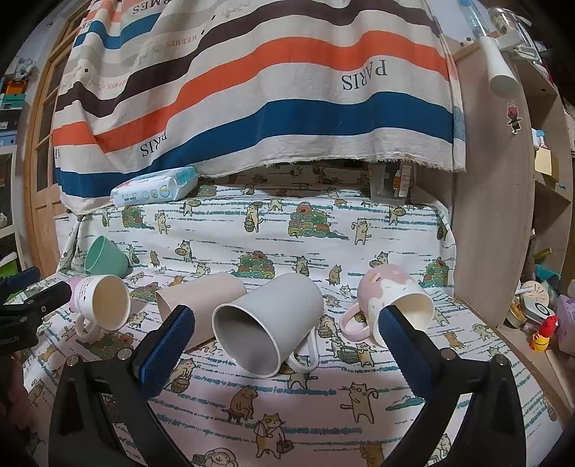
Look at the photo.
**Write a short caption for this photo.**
Cups and mugs lying on an animal-print cloth

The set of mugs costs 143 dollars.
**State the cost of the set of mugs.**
The set of mugs costs 143 dollars.

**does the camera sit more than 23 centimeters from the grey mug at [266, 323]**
no

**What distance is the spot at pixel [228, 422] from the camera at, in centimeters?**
13.9 centimeters

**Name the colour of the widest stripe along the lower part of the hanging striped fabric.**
Dark blue

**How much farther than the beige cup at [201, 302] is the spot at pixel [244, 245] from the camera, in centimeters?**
18.3 centimeters

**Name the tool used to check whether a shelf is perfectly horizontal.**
A spirit level

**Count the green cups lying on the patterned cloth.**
There is one green cup.

